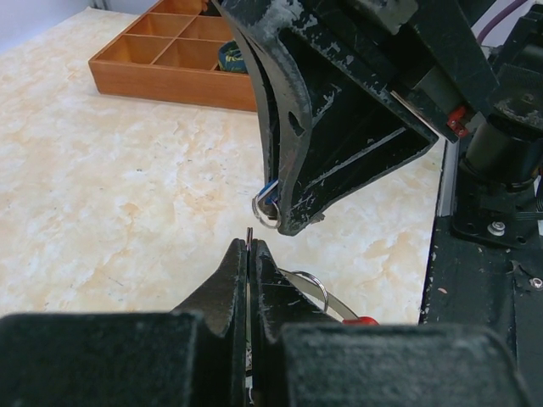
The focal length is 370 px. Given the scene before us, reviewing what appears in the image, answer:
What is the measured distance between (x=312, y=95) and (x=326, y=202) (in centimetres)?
7.3

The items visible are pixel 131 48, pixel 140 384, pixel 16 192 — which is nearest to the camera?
pixel 140 384

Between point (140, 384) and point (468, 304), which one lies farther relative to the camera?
point (468, 304)

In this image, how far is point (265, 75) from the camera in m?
0.13

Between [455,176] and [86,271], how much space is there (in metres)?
0.37

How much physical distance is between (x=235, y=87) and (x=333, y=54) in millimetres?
381

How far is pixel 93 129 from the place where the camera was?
17.62 inches

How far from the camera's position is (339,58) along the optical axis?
0.10 metres

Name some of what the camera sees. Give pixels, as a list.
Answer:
- keyring (306,280)

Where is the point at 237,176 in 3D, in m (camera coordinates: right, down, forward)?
(-0.037, -0.029, 0.392)

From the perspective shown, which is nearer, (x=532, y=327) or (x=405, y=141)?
(x=405, y=141)

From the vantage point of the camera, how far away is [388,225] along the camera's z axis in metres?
0.35

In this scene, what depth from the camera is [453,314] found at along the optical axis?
0.29 m

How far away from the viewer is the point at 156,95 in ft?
1.59

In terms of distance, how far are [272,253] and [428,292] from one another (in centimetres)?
13.1

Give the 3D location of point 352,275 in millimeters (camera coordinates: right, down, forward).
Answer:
(68, 61, 313)

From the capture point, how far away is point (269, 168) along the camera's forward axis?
0.16m

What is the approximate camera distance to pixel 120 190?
1.235 feet
